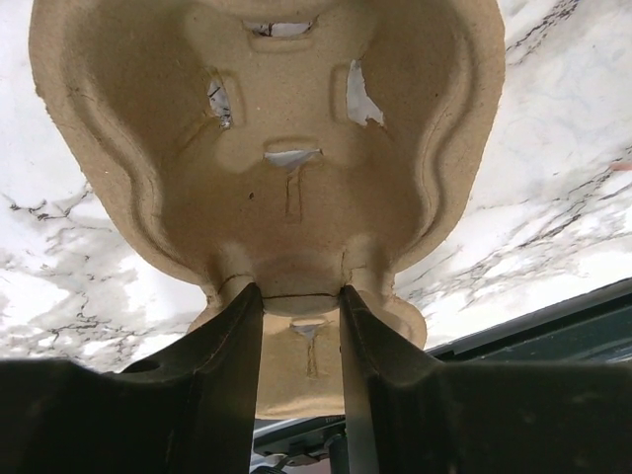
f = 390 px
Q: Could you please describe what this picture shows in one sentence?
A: A dark two-fingered gripper is positioned at a molded brown pulp tray with several slots, which lies on a white marble-patterned surface with dark veins.
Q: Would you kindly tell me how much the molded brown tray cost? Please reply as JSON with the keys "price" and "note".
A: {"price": null, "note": "The price can't be told from the photo."}
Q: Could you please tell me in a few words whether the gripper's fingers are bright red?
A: No, they're black.
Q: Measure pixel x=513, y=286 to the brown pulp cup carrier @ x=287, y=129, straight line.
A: 164 millimetres
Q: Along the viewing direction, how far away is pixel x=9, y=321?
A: 210 millimetres
